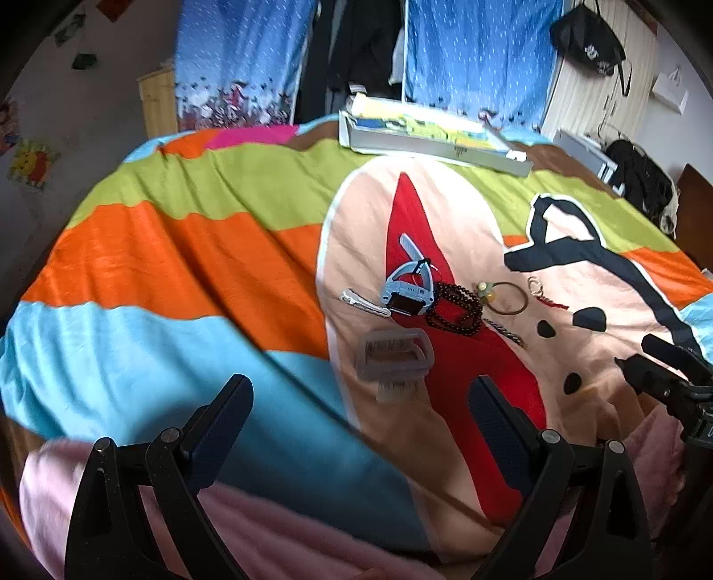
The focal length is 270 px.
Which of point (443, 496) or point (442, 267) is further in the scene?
point (442, 267)

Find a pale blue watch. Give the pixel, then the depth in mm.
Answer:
(407, 292), 281 mm

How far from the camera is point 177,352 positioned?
0.650 ft

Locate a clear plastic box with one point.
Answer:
[394, 355]

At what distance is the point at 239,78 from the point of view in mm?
771

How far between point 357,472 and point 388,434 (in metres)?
0.041

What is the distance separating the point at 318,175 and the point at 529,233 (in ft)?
1.135

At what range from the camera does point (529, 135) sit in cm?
58.7

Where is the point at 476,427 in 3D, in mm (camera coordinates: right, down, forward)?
(103, 111, 205)

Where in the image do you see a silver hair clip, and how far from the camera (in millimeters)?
(364, 304), 297 millimeters

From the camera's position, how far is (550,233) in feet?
1.223

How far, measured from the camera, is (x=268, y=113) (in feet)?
2.922

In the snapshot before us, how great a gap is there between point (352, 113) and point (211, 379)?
1.806ft

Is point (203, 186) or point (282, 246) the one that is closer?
point (282, 246)

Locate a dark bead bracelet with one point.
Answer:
(454, 308)

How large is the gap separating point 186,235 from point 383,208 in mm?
266

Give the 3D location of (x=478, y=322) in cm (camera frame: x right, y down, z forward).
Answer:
(14.0, 2.5, 29.6)

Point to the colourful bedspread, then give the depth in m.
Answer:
(178, 250), 0.261 m

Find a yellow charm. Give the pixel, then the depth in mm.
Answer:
[506, 297], 331 mm

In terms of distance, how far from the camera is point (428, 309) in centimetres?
31.3

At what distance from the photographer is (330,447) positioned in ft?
0.579

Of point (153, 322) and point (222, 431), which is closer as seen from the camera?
point (222, 431)

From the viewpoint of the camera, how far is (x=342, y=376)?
0.221 m
